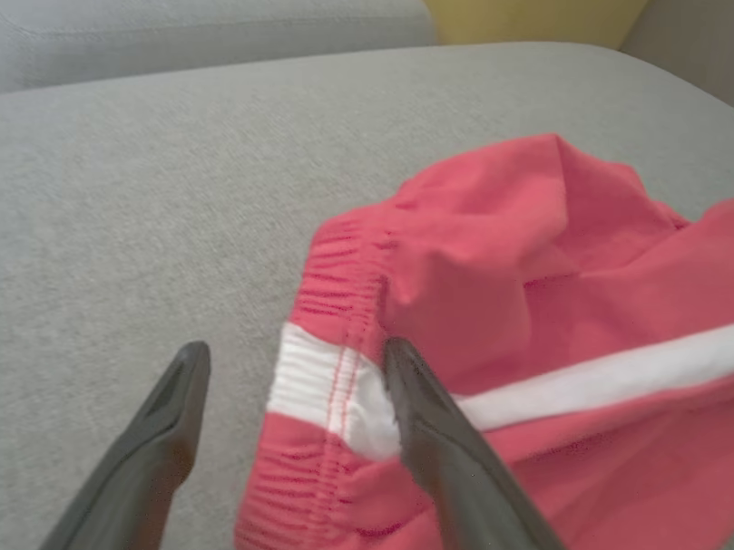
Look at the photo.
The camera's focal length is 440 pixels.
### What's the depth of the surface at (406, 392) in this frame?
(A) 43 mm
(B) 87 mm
(B)

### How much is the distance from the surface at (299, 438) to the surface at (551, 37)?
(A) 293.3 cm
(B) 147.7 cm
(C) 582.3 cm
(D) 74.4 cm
(D)

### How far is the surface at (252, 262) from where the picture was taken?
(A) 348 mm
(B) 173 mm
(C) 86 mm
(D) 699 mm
(B)

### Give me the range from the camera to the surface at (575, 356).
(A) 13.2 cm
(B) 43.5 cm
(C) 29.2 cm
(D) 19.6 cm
(A)

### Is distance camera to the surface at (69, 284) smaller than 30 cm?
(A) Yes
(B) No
(A)

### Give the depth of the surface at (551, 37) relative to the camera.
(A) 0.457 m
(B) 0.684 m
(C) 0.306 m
(B)

